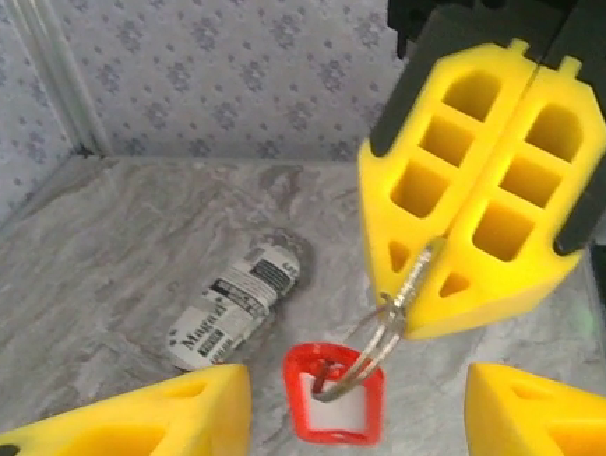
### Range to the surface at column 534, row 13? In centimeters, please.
11.3 centimeters.

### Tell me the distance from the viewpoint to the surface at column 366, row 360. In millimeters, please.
111 millimeters.

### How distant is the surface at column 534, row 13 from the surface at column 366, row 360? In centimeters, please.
8.2 centimeters.

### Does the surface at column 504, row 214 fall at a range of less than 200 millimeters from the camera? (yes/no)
Yes.

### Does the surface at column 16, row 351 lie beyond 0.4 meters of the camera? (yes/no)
Yes.

